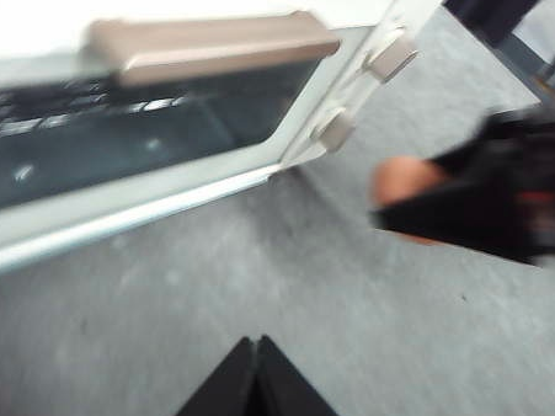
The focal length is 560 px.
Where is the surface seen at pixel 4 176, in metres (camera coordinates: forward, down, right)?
(0.260, -0.015, -0.128)

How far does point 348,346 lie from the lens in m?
0.427

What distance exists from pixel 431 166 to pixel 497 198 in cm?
6.2

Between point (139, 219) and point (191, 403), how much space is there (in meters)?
0.299

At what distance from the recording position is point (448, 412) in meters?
0.433

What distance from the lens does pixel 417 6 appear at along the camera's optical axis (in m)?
0.390

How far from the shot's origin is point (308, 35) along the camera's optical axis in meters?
0.284

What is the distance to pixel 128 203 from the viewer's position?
0.361 m

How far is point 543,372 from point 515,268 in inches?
4.74

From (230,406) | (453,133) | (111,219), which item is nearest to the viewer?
(230,406)

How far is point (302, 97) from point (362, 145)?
0.228 meters

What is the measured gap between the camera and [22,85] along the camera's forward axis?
222 millimetres

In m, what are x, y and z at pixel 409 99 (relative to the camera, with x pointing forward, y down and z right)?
(0.732, -0.141, 0.170)

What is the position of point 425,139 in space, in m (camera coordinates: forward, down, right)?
(0.685, -0.083, 0.178)

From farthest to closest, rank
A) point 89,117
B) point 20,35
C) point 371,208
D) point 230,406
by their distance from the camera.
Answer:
point 371,208
point 89,117
point 20,35
point 230,406

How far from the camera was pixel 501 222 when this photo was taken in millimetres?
314

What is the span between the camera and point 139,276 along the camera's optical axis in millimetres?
378

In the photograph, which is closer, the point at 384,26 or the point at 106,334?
the point at 106,334

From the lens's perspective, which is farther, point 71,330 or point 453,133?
point 453,133

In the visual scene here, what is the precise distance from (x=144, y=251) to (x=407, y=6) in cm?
24.6

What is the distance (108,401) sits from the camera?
31.7 centimetres

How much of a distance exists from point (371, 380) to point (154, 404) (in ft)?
0.549

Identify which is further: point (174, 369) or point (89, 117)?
point (174, 369)
